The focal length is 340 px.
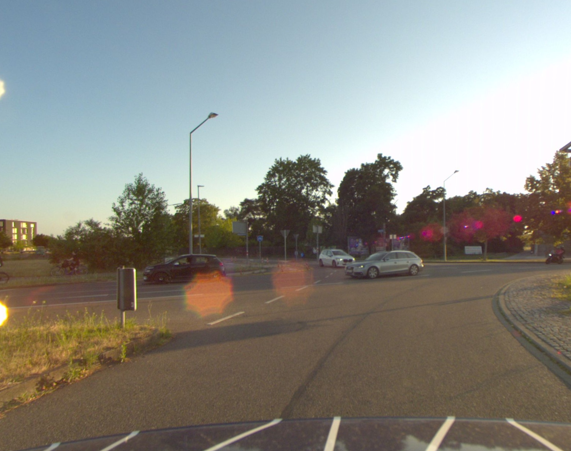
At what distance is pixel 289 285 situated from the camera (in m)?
15.5

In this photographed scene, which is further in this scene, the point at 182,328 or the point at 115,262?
the point at 115,262

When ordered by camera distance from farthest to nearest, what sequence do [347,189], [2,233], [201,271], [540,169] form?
[347,189] → [540,169] → [2,233] → [201,271]

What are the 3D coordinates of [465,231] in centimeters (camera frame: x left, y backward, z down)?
(-3990, -6881, 119)

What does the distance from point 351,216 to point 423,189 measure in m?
31.2

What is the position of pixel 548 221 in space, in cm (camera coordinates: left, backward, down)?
(-3033, -3453, -56)

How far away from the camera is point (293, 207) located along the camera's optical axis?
7046 centimetres

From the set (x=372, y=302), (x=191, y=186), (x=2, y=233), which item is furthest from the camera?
(x=2, y=233)

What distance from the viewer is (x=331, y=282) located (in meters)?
16.3

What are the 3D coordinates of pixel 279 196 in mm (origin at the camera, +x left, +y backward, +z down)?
(622, -64122, -5343)

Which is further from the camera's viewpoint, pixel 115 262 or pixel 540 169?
pixel 540 169

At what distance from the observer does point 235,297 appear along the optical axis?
39.9 ft

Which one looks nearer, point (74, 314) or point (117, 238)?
point (74, 314)

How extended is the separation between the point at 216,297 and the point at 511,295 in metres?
9.92

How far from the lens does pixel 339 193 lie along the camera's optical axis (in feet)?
179

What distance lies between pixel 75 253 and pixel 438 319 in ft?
80.7

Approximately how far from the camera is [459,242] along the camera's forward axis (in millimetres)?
63114

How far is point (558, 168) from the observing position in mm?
36649

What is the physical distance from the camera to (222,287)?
15872 millimetres

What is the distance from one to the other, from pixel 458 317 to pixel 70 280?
21154 millimetres

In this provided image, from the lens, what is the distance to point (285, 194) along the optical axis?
69.4 m

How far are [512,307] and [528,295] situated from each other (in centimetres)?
235

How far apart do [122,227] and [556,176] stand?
45.2 meters
